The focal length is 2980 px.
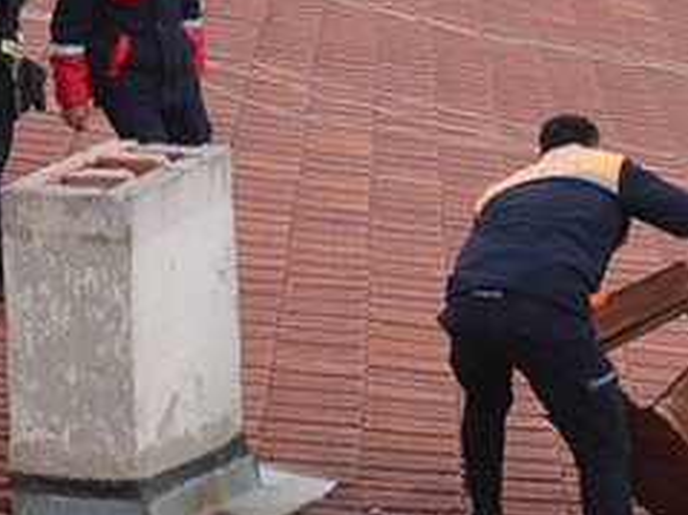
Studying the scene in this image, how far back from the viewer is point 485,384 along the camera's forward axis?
322 inches

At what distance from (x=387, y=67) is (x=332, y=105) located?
117 centimetres

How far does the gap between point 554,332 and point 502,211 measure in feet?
1.42

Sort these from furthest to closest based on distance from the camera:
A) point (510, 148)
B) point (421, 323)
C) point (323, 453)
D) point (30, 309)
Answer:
point (510, 148) > point (421, 323) > point (323, 453) > point (30, 309)

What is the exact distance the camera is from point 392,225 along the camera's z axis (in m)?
11.8

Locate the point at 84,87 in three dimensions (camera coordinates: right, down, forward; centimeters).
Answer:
(-82, -54, 938)

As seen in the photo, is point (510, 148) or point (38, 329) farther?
point (510, 148)

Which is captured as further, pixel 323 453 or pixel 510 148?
pixel 510 148

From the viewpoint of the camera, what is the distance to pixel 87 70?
944cm

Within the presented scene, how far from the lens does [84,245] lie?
24.1ft

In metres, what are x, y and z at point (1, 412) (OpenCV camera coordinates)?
(-0.97, 0.44, 8.43)

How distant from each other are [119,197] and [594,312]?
1.81m

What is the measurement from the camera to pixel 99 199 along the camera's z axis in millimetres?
7329

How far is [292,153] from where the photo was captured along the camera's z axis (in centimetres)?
1257

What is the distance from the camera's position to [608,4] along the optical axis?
59.9 ft

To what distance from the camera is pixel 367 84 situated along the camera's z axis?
14.2 metres

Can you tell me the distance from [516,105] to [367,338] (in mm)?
4643

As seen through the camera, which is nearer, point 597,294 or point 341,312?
point 597,294

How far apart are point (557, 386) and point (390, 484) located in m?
0.99

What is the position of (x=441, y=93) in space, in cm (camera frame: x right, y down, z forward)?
(48, -80, 1447)

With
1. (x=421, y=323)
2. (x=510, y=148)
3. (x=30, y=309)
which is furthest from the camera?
(x=510, y=148)

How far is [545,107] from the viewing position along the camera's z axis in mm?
14724

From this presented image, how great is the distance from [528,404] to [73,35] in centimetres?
195
